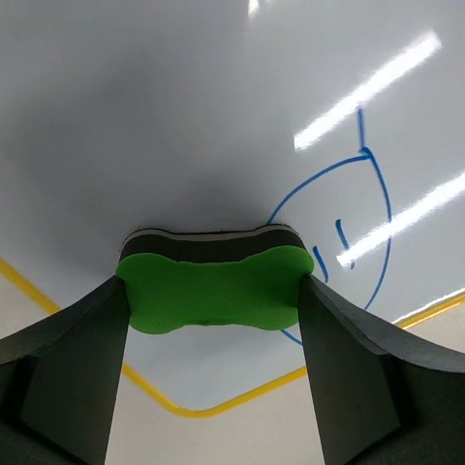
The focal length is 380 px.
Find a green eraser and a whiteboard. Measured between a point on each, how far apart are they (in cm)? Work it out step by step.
Green eraser: at (220, 278), depth ~ 14.0 cm
Whiteboard: at (74, 125), depth ~ 12.4 cm
Offset in the image plane ~ 7.1 cm
Depth offset = 14.0 - 12.4 = 1.6 cm
Total distance = sqrt(offset in the image plane**2 + depth offset**2) = sqrt(7.1**2 + 1.6**2) = 7.3 cm
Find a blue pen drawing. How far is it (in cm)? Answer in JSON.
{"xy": [366, 157], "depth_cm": 13.5}
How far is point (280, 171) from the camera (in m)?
0.136
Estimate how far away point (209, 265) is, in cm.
13.7
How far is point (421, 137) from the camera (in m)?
0.132
